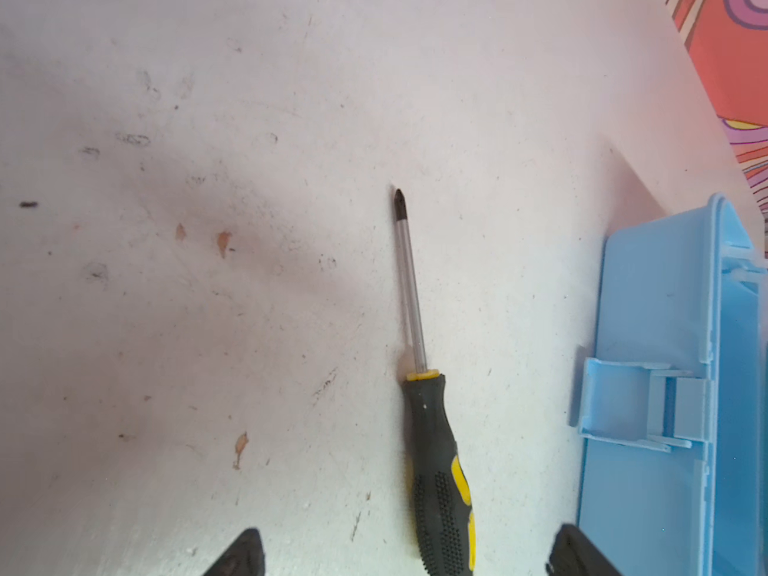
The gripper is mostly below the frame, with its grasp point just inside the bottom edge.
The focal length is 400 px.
**my fingertips and the black-and-yellow screwdriver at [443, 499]: how far apart in mm?**
Approximately 67 mm.

